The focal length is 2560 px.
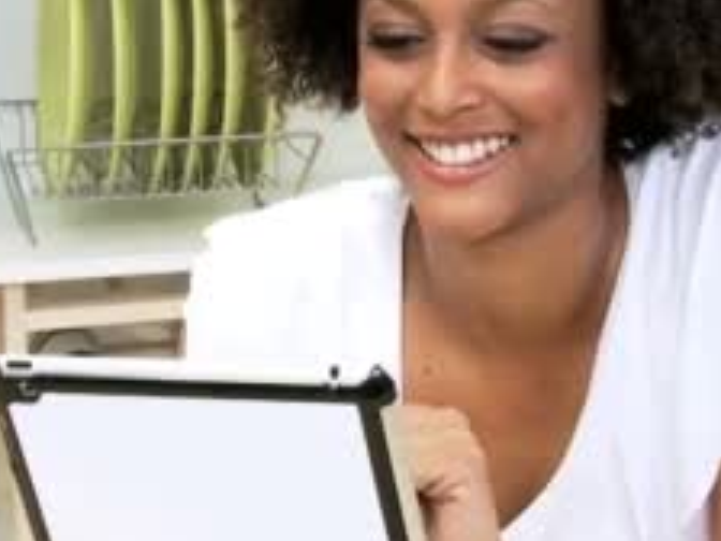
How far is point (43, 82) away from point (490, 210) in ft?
3.64

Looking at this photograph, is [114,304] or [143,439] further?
[114,304]

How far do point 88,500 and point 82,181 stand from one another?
143 cm

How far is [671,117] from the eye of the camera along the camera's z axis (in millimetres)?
1730

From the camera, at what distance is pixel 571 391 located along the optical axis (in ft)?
5.88

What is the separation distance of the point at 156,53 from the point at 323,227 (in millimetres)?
915

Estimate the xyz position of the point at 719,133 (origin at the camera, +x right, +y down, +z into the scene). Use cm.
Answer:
(25, -10, 179)

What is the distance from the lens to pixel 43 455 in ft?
4.10

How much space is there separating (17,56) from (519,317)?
121 centimetres

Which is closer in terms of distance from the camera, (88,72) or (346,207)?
(346,207)

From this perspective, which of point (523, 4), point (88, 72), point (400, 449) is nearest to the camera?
point (400, 449)

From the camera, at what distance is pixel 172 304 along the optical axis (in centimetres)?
267

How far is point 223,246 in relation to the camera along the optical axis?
71.5 inches

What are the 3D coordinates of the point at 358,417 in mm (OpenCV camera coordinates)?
(-1, 67, 1170)

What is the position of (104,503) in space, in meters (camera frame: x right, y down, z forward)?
(-0.13, 0.11, 1.27)

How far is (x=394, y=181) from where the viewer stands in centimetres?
188

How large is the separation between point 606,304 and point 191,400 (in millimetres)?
641

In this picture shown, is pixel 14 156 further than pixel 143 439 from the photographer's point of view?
Yes

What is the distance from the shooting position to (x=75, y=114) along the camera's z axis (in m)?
2.60

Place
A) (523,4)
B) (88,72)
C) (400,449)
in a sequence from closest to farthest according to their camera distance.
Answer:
(400,449), (523,4), (88,72)

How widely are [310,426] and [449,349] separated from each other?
0.64 metres

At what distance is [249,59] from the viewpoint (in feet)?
8.61

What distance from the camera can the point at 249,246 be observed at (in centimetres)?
181
